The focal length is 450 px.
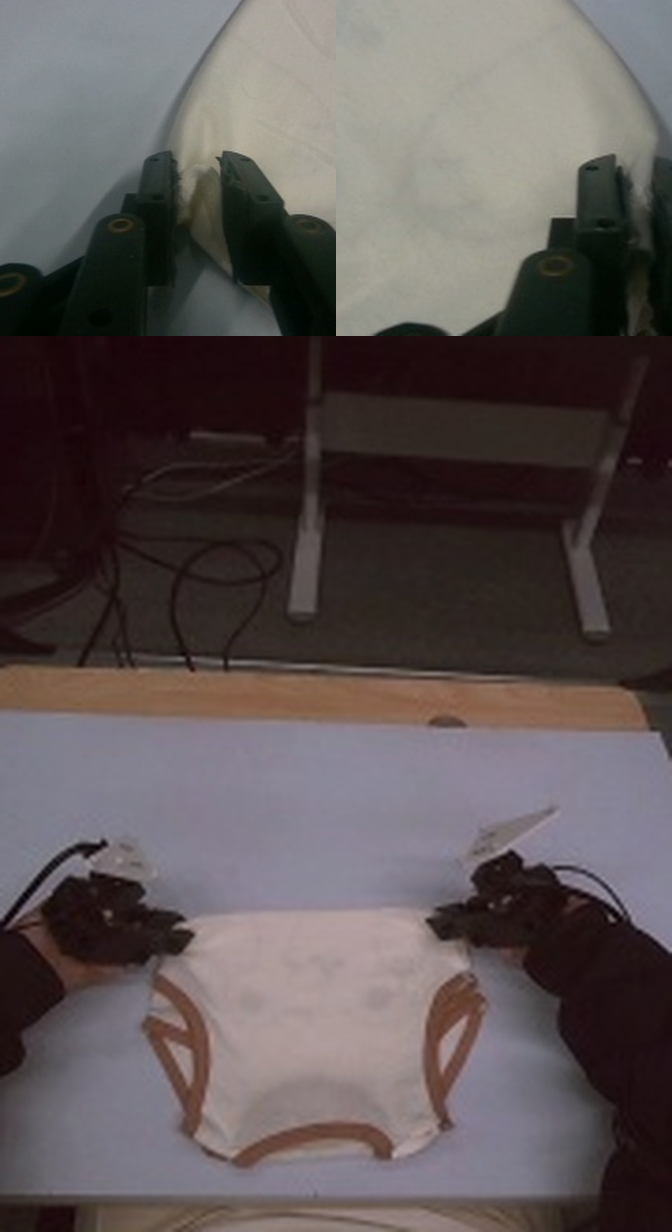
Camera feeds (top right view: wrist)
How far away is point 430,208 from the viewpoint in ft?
0.36

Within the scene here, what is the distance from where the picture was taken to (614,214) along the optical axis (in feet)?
0.25

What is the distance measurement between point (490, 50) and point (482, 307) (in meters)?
0.08

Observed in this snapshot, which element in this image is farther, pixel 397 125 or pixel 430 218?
pixel 397 125

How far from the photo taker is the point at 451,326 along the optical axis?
0.09 metres

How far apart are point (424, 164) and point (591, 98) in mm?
51

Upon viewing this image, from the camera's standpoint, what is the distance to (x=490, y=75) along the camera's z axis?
0.13 meters

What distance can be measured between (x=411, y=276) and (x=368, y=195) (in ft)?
0.13

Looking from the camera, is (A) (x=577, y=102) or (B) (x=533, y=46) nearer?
(A) (x=577, y=102)

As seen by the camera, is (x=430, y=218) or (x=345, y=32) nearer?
(x=430, y=218)

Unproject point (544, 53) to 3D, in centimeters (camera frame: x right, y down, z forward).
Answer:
(1.2, -3.3, 13.1)

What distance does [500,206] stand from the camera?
3.86 inches

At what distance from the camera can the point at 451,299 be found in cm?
9.5

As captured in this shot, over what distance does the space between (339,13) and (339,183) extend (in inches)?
2.29

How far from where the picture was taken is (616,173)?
91 mm

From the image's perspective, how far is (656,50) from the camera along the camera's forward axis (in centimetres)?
12.1

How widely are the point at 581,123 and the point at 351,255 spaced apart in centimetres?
5.9

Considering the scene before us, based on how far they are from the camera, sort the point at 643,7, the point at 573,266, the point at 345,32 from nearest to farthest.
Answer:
the point at 573,266 → the point at 643,7 → the point at 345,32

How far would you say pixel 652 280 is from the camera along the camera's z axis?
3.15 inches

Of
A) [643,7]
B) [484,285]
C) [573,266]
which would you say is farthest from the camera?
[643,7]

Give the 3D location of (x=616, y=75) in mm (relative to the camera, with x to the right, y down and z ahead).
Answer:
(31, -26, 122)

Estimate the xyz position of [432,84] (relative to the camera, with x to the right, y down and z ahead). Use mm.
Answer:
(-20, -24, 137)

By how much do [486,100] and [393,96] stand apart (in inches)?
1.10
